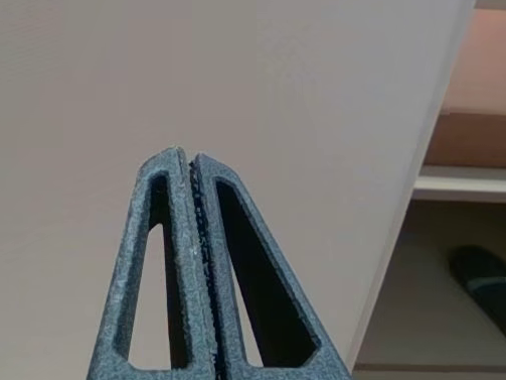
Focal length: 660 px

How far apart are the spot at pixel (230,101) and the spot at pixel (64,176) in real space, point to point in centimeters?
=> Approx. 15.8 centimeters.
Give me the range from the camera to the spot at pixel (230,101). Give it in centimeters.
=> Approx. 52.2 centimeters.
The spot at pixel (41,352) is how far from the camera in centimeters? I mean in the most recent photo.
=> Approx. 66.4 centimeters.
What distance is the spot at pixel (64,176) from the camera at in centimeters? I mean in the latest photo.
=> Approx. 54.7 centimeters.
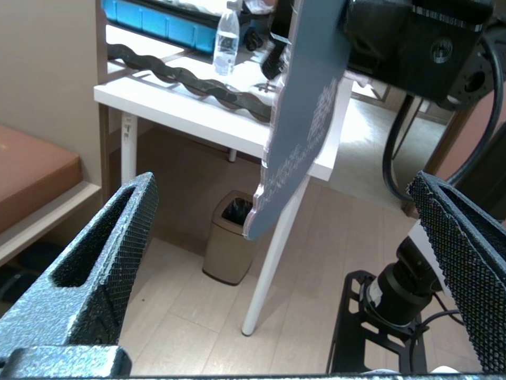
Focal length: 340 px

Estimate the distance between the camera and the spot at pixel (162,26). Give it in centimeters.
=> Approx. 114.4 centimeters.
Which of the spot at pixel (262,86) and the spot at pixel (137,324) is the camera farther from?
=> The spot at pixel (137,324).
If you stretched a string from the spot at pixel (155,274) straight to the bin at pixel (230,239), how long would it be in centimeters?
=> Approx. 33.1 centimeters.
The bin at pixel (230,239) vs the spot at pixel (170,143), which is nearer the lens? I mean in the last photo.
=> The bin at pixel (230,239).
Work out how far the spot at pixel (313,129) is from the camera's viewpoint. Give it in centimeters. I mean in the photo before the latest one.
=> Approx. 53.9 centimeters.
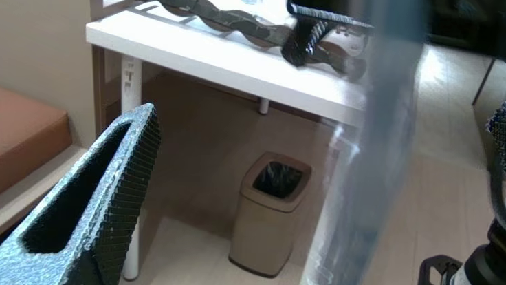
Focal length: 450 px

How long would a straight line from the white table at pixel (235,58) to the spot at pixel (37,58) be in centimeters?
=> Approx. 41.4 centimeters.
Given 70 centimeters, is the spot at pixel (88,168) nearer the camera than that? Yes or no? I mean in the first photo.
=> Yes.
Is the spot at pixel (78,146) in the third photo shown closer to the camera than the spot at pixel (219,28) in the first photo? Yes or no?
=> No.
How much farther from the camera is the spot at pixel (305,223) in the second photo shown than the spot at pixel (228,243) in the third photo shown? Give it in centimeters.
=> 34.0 centimeters.
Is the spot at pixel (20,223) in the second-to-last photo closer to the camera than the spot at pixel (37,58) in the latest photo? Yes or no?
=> Yes.
